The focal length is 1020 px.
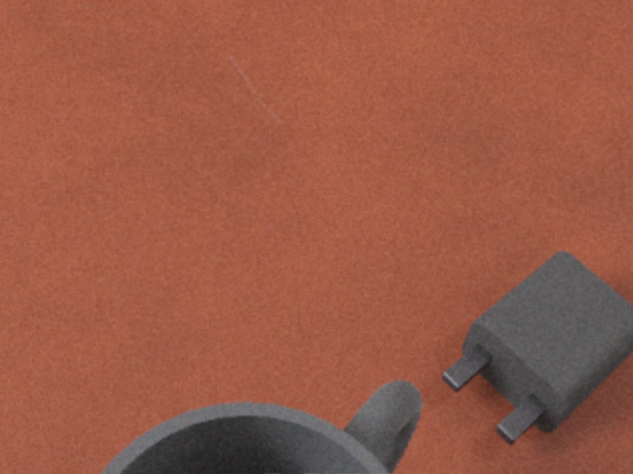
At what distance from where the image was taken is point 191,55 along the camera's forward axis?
1.320 feet

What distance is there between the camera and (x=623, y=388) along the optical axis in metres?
0.335

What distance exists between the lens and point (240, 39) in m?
0.412

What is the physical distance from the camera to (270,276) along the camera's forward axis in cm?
34.3

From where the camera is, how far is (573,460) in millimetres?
317
